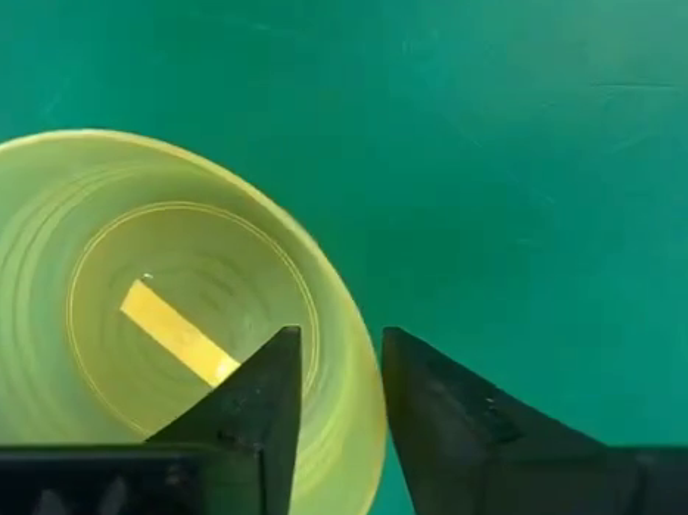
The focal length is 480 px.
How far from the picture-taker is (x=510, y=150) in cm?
13.4

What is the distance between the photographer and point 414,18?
127mm

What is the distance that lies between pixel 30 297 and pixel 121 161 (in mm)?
48

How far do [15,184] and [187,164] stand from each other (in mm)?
39

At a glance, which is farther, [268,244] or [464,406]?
[268,244]

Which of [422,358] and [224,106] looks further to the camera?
[224,106]

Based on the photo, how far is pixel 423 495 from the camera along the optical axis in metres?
0.08

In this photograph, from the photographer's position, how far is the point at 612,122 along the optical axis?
0.13 metres

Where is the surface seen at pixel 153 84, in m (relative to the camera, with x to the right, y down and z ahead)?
(-0.055, -0.050, 0.134)

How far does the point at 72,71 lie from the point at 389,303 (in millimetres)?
117

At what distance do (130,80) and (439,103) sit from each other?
0.09 metres

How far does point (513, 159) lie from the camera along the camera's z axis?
13.5cm

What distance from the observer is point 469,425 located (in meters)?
0.07

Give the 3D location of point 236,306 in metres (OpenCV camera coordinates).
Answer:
(-0.031, 0.014, 0.134)

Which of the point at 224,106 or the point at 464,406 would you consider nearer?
the point at 464,406

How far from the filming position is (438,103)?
132mm

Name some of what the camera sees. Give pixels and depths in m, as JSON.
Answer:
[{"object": "yellow bowl", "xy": [103, 302], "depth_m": 0.133}]

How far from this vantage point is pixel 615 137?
13.2cm
